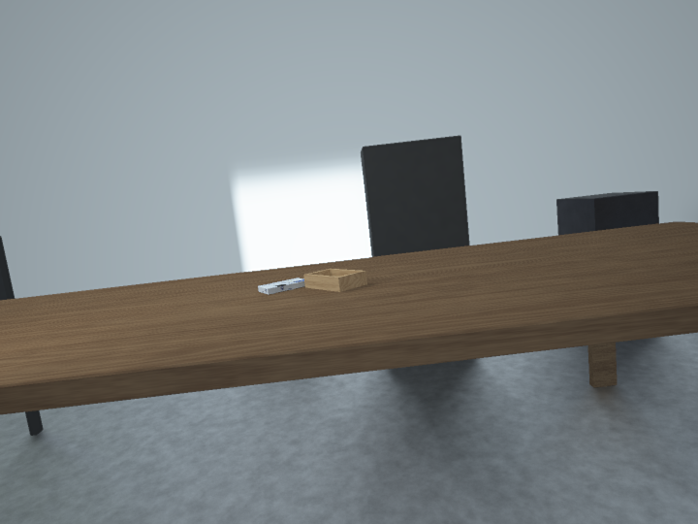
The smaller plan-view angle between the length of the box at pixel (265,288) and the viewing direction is 58 deg.
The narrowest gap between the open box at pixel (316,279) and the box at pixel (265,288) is 0.6 cm.
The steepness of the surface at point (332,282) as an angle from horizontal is 89 deg.
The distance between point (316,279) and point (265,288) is 9.0 cm.
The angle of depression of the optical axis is 7 deg.
